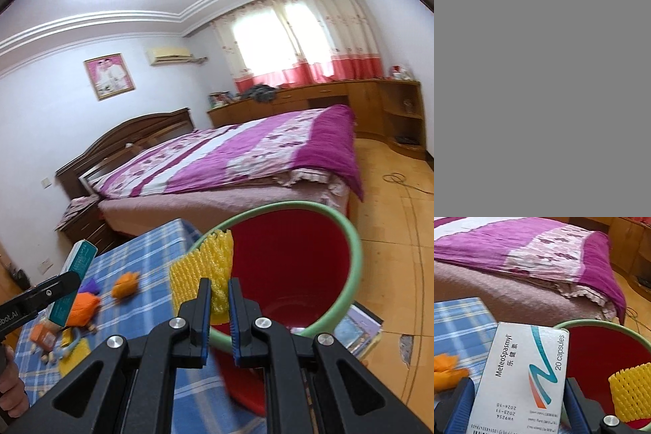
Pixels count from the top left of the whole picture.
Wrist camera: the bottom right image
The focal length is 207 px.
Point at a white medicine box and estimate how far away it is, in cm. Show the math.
Location: (524, 392)
Edge pixels: (478, 386), (562, 401)
Size in pixels = √((562 - 478)² + (401 - 386)²) = 85 px
Actual size ≈ 4.8 cm
Depth = focal length · actual size / size in pixels = 207 · 4.8 / 85 = 11.7 cm
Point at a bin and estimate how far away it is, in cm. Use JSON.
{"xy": [610, 355], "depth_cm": 41.7}
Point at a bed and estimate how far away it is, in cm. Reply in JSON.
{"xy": [473, 247], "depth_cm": 85.3}
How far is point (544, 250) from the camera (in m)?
0.987
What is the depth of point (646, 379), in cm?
17.6
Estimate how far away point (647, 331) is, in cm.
155.6
